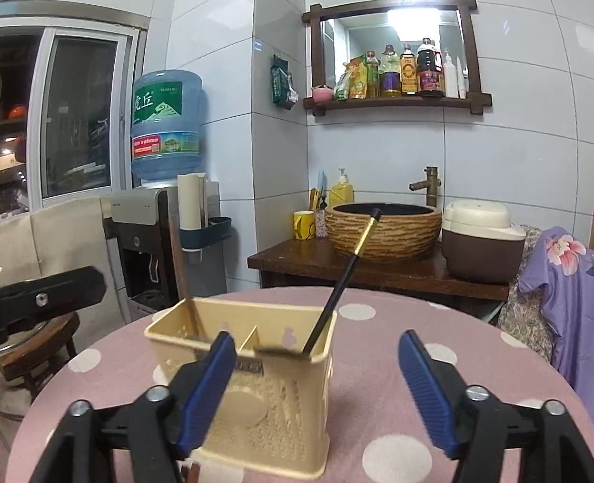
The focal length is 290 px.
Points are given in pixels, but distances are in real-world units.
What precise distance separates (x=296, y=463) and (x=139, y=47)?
1441mm

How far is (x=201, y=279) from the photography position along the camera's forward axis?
998 mm

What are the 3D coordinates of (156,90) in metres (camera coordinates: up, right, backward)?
(0.500, -0.466, -0.791)

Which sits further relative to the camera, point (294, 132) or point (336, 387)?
point (294, 132)

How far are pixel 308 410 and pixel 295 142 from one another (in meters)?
1.135

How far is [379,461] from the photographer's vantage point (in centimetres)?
21.8

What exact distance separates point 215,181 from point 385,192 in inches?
26.45

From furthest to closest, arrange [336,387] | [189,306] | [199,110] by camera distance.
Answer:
[199,110] > [336,387] > [189,306]

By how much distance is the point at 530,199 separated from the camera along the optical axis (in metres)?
0.866

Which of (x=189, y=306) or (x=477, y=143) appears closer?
(x=189, y=306)

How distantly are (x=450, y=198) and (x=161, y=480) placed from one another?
3.921ft

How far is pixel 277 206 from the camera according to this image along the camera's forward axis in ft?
3.638

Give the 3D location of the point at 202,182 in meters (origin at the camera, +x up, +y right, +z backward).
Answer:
(0.180, -0.283, -0.838)

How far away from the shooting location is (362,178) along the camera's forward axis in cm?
118.8

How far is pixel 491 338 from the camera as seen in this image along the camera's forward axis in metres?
0.397

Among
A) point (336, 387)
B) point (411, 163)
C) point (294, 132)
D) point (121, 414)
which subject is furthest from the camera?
point (294, 132)

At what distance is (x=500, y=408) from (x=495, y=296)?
70.7 cm

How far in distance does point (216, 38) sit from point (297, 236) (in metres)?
0.880

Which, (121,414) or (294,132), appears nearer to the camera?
(121,414)

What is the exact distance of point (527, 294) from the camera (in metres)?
0.571

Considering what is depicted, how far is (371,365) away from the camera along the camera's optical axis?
0.380 metres

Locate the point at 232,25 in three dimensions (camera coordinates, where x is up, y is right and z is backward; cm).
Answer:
(81.8, -25.7, -86.6)

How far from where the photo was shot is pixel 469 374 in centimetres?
32.4
